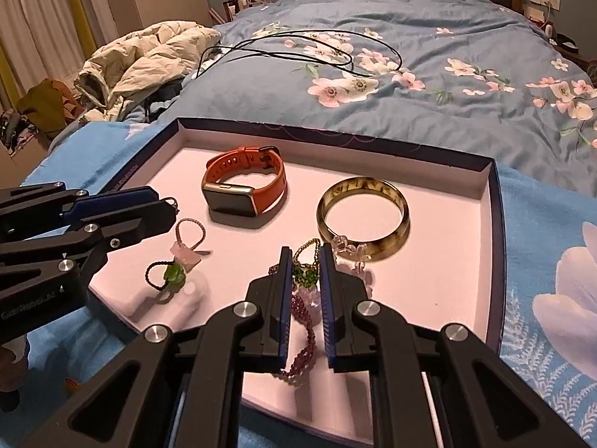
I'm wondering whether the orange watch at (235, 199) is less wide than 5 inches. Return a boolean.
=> true
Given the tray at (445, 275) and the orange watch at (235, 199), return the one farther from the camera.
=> the orange watch
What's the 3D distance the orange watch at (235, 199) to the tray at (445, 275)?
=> about 0.147 metres
